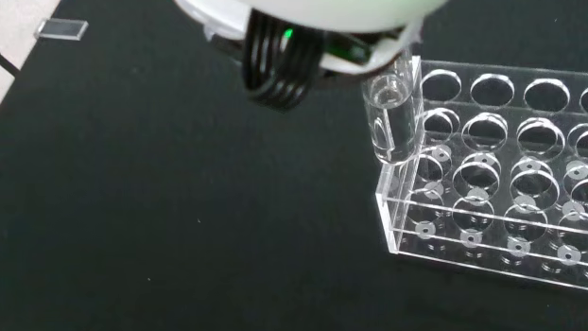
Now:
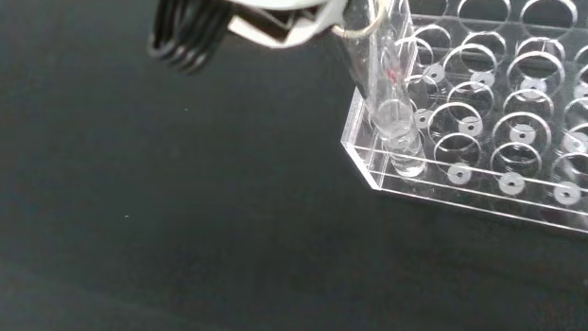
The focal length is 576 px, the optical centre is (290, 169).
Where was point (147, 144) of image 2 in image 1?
[172, 213]
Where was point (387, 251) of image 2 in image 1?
[406, 310]
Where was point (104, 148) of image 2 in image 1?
[129, 217]
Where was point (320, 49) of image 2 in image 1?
[338, 131]
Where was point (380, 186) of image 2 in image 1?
[398, 249]
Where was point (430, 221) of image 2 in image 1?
[446, 282]
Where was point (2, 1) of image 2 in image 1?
[36, 86]
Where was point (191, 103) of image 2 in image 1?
[216, 176]
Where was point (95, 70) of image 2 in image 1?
[124, 147]
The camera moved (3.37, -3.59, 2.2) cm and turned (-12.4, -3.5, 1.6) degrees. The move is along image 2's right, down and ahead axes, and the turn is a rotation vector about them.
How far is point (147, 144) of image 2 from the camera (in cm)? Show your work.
In image 1: (172, 213)
Lens distortion: small
With the camera's turn undone = (172, 213) rotated by (12.4, 3.5, -1.6) degrees = (207, 91)
Parallax in x = 207 - 147 = 60 px
Pixels from centre = 207 - 290 = -83 px
Depth = (focal length * move right - pixels from centre * move ahead) / parallax = (576 * 3.37 - (-83) * 2.2) / 60 = (1941.12 - (-182.6)) / 60 = 2123.72 / 60 = 35.4 cm
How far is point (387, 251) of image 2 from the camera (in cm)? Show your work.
In image 1: (406, 310)
Lens distortion: small
With the camera's turn undone = (406, 310) rotated by (12.4, 3.5, -1.6) degrees = (442, 180)
Parallax in y = 180 - 251 = -71 px
Pixels from centre = 180 - 169 = 11 px
Depth = (focal length * move down - pixels from centre * move ahead) / parallax = (576 * (-3.59) - 11 * 2.2) / (-71) = (-2067.84 - 24.2) / (-71) = -2092.04 / (-71) = 29.5 cm
